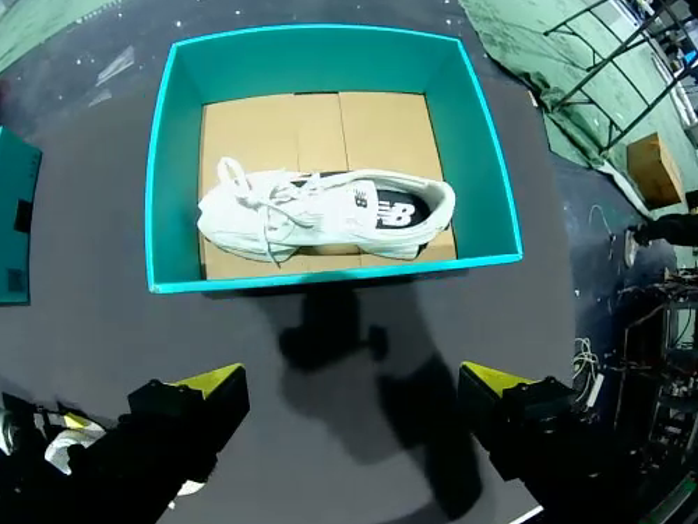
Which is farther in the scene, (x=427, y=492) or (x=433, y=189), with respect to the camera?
(x=427, y=492)

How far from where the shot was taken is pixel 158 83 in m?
0.37

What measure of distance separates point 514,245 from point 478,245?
7.3 cm

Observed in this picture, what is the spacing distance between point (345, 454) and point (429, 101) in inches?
21.83

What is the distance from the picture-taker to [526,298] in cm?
42.8

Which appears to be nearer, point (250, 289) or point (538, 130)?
point (250, 289)

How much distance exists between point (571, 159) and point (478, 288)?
5.796 feet

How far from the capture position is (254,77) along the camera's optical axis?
0.34m

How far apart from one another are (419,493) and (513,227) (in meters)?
0.44

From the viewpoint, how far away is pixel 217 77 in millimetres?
319

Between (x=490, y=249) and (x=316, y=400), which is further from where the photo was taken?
(x=316, y=400)

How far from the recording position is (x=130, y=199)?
0.35 meters

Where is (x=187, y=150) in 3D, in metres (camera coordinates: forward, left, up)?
(0.318, 0.205, 0.142)

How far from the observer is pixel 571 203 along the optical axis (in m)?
1.41

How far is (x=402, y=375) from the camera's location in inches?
15.19

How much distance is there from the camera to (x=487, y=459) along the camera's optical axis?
1.301 feet

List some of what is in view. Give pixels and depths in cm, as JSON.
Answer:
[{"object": "white shoe", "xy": [320, 211], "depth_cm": 28.6}]

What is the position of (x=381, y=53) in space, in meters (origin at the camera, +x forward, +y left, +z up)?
(0.323, -0.043, 0.277)
